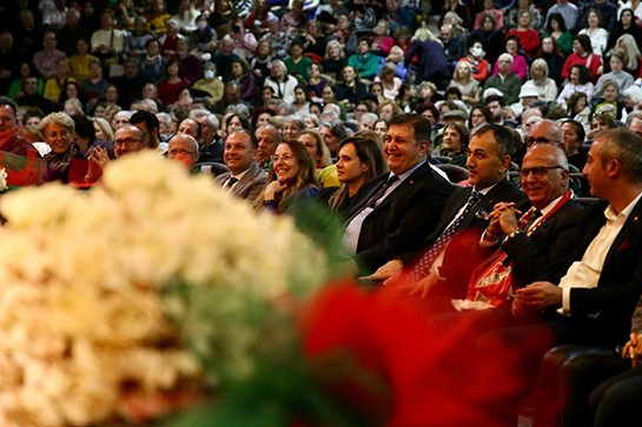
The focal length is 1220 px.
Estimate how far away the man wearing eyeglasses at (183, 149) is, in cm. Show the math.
Endpoints: (169, 141), (198, 158)
Real span ≈ 22.5 cm
Apparent span = √((198 − 169)² + (158 − 141)²) = 34 px
Depth = focal length × real span / apparent span = 1220 × 22.5 / 34 = 807.4 cm
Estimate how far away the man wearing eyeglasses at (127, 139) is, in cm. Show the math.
Endpoints: (129, 124), (129, 154)
Real span ≈ 20.5 cm
Apparent span = 154 − 124 = 30 px
Depth = focal length × real span / apparent span = 1220 × 20.5 / 30 = 833.7 cm
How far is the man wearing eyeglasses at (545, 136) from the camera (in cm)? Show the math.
Endpoints: (525, 138), (564, 138)
Real span ≈ 20.3 cm
Apparent span = 564 − 525 = 39 px
Depth = focal length × real span / apparent span = 1220 × 20.3 / 39 = 635.0 cm
